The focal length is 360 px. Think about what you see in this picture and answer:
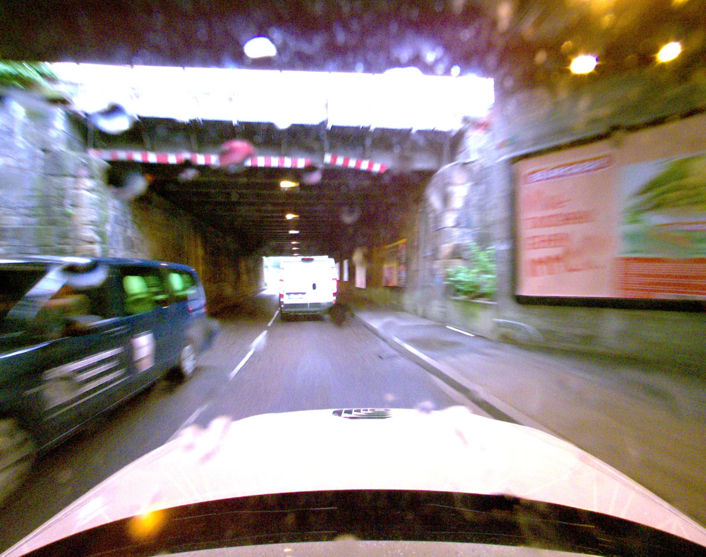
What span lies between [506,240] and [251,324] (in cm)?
848

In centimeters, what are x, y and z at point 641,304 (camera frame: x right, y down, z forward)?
(439, 39, 539)

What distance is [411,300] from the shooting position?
12.7 metres

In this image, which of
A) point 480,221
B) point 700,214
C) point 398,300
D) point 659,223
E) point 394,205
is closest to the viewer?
point 700,214

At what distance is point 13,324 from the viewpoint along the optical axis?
8.76 feet

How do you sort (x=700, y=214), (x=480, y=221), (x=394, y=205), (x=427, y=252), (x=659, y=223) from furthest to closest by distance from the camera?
(x=394, y=205) → (x=427, y=252) → (x=480, y=221) → (x=659, y=223) → (x=700, y=214)

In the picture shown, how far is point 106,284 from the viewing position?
3.79 metres

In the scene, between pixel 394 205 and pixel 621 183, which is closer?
pixel 621 183

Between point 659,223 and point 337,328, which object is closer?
point 659,223

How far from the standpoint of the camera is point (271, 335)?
9.80 meters

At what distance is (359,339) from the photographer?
8.96 m

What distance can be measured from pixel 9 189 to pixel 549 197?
11615 mm

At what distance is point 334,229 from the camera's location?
22.4m

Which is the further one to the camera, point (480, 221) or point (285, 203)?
point (285, 203)

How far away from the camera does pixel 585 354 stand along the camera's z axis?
5.98m

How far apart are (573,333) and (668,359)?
50.4 inches

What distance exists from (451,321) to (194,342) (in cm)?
618

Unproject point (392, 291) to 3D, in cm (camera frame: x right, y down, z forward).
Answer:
(170, 54, 1533)

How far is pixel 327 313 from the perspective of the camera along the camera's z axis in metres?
12.2

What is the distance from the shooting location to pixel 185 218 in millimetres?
15126

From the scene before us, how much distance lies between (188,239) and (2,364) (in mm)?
13958

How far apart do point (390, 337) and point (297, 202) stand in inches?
329

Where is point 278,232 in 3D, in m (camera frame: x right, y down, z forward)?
(-4.91, -3.00, 23.59)
